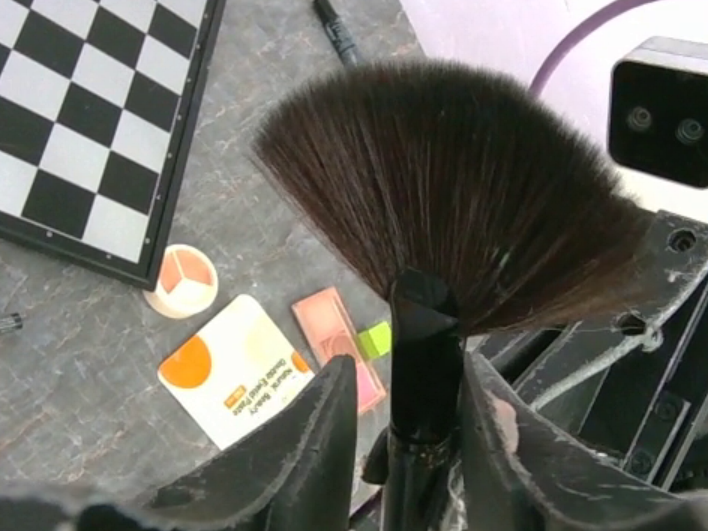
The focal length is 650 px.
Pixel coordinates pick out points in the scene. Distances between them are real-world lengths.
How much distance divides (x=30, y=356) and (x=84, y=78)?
18.7 centimetres

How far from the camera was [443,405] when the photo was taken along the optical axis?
0.440 ft

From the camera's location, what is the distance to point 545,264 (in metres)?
0.105

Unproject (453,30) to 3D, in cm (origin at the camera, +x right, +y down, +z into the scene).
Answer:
(12.4, -28.8, 79.8)

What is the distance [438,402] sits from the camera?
134 millimetres

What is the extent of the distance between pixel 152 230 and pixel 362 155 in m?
0.357

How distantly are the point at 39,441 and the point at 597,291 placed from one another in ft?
1.187

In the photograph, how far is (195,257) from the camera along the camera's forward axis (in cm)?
46.6

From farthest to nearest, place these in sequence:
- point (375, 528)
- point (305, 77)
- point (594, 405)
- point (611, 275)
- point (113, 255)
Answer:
point (305, 77)
point (375, 528)
point (113, 255)
point (594, 405)
point (611, 275)

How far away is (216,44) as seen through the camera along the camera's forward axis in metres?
0.570

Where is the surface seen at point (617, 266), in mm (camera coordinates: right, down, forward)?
(42, 0, 99)

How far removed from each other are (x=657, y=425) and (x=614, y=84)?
115mm

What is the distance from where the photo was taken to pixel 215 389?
457 mm

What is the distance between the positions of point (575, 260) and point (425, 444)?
5.7cm

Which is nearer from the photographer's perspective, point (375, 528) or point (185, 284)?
point (185, 284)

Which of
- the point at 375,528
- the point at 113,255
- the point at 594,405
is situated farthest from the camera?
the point at 375,528

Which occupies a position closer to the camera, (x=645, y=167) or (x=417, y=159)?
(x=417, y=159)

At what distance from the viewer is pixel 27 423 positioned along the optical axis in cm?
37.6

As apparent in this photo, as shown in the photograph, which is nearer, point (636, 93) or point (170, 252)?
point (636, 93)

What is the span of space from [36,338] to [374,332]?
0.255 meters

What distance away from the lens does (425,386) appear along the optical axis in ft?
0.431

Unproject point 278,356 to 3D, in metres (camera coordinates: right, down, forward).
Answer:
(-0.057, 0.070, 0.500)

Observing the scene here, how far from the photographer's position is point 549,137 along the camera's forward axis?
3.97 inches
